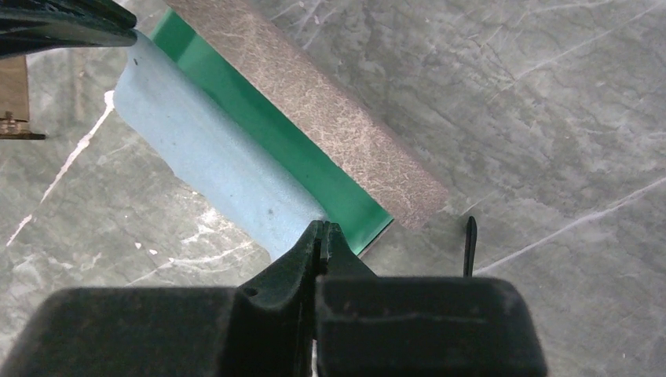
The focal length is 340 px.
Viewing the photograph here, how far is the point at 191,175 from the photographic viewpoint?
0.595 feet

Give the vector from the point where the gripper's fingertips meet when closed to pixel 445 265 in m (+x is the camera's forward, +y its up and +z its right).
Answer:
(0.030, -0.023, 0.062)

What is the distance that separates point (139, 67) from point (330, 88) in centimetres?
12.3

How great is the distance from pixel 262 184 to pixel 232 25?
8.0 cm

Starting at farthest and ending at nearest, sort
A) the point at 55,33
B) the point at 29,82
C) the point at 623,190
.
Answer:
the point at 29,82
the point at 623,190
the point at 55,33

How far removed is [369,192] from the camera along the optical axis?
100 millimetres

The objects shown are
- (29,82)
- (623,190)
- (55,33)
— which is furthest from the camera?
(29,82)

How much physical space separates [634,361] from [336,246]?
172 millimetres

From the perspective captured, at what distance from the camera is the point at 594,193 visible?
0.164 m

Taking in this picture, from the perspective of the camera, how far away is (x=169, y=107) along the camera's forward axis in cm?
17.4

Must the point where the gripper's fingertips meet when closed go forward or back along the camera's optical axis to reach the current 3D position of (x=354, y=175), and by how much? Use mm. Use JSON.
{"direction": "back", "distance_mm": 49}

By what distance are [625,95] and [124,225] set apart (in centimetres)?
28.2

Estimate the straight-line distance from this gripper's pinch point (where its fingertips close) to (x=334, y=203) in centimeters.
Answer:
3.7

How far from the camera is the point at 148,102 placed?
17.6 cm

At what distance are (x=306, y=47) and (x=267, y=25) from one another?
8.6cm

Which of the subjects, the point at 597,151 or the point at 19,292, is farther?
the point at 19,292

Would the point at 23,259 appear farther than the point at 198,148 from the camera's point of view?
Yes

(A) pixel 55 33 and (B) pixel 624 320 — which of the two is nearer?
(A) pixel 55 33

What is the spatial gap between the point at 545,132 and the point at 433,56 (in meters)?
0.067

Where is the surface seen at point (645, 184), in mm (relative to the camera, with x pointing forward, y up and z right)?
(160, 1, 145)

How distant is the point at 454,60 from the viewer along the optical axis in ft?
0.560

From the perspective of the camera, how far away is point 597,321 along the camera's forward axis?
169 millimetres

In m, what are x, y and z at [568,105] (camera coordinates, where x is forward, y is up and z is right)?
(0.163, 0.039, 0.111)

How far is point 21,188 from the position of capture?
0.222m

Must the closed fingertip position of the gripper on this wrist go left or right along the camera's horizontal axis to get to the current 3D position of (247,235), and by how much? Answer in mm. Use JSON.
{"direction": "left", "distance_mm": 47}

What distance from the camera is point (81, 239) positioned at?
0.218 meters

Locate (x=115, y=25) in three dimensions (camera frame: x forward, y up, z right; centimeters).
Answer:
(13.9, 6.6, -9.2)
